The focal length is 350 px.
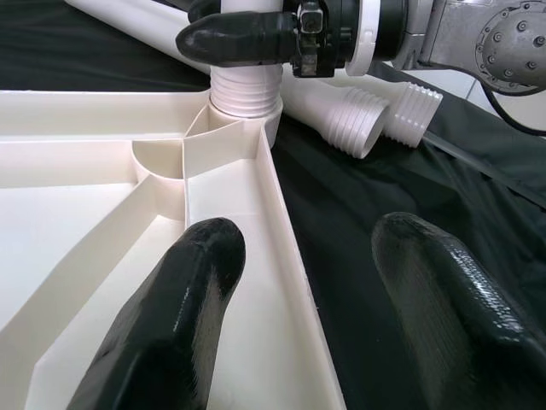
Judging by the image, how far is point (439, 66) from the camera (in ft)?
0.68

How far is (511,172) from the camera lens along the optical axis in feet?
1.10

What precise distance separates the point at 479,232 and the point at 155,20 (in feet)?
1.15

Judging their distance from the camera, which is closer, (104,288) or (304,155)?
(104,288)

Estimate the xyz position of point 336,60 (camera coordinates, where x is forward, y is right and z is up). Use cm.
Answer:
(20.9, 3.6, 8.7)

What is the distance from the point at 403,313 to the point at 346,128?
0.724ft

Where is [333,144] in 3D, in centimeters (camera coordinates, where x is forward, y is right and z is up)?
(30.5, 5.0, 5.2)

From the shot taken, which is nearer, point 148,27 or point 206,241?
point 206,241

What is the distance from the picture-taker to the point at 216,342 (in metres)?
0.08

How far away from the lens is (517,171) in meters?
0.34

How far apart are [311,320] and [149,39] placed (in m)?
0.32

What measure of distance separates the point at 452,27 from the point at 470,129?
21.7 cm

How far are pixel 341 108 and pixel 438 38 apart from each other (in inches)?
3.88

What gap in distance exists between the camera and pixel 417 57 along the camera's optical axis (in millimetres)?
208

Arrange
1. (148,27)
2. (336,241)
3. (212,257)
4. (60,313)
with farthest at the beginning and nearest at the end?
(148,27) → (336,241) → (60,313) → (212,257)

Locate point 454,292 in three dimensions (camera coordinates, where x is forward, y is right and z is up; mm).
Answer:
(64, 33, -16)

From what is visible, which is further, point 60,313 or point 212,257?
point 60,313

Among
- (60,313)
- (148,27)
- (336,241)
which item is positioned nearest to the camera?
(60,313)

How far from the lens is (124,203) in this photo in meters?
0.20

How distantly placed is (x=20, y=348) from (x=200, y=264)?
4.92 inches

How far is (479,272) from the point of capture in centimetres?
6.6

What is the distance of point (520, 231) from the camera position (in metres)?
0.28

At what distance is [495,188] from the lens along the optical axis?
0.32m
